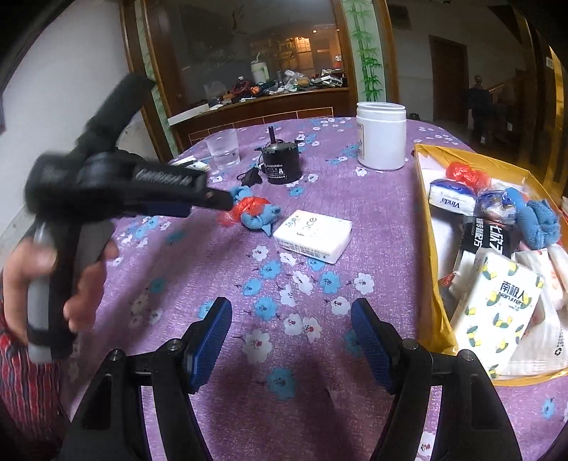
Camera depth of the tissue pack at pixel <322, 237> relative to the cloth at pixel <298, 396>: farther.
In this shot, the vertical image direction of the tissue pack with respect to the cloth at pixel <298, 396> is up.
